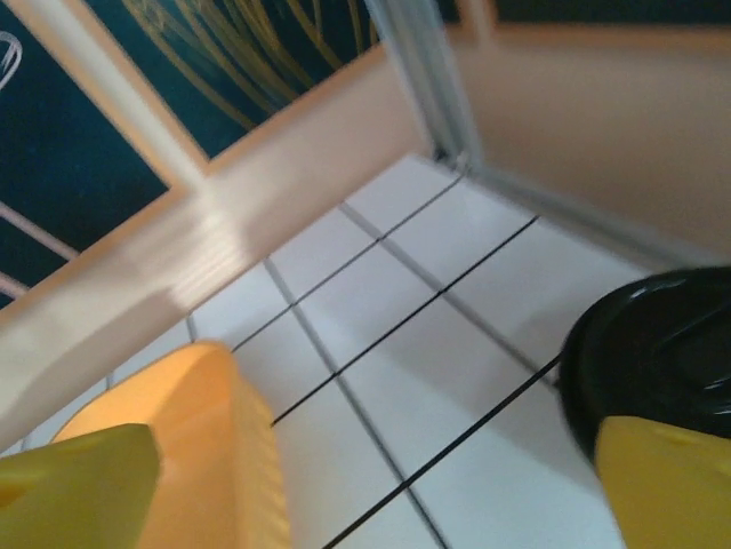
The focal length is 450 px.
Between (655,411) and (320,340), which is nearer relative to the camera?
(655,411)

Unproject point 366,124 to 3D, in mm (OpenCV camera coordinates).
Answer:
(1, -164, 475)

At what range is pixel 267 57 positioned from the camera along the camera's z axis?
0.41 m

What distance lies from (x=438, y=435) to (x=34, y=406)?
42.8cm

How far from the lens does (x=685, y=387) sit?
0.424 feet

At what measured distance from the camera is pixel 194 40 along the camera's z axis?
1.232 ft

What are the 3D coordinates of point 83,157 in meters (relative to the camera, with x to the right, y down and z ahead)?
(-0.238, -0.103, 0.379)

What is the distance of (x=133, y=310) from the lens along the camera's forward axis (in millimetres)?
457

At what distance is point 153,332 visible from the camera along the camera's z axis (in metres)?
0.47

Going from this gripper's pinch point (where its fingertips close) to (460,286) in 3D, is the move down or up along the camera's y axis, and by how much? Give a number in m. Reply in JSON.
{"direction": "up", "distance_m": 0.029}

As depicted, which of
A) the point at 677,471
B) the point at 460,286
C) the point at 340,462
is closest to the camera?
the point at 677,471

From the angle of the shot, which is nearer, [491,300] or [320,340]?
[491,300]

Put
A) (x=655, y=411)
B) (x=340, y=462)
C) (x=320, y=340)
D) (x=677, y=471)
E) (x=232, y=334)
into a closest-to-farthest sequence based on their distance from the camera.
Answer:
(x=677, y=471), (x=655, y=411), (x=340, y=462), (x=320, y=340), (x=232, y=334)

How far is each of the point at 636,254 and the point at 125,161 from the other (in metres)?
0.42

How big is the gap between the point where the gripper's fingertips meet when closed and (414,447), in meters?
0.19

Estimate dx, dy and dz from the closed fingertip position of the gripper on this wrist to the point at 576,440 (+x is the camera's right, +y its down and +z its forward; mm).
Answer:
(67, 19, 54)

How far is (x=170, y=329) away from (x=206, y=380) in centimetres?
16.2

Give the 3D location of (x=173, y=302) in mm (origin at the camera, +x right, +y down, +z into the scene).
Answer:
(-201, 24, 472)

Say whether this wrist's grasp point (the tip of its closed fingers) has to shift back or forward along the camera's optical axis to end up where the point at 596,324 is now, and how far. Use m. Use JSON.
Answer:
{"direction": "forward", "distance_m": 0.062}

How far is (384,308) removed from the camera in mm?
355

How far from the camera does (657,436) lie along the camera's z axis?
0.08 metres

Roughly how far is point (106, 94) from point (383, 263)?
0.876 feet

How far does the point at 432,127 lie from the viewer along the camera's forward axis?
1.624 ft

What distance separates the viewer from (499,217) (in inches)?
14.46

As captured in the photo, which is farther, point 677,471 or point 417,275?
point 417,275

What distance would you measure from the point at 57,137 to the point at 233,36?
168 millimetres

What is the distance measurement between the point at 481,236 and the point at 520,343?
109 millimetres
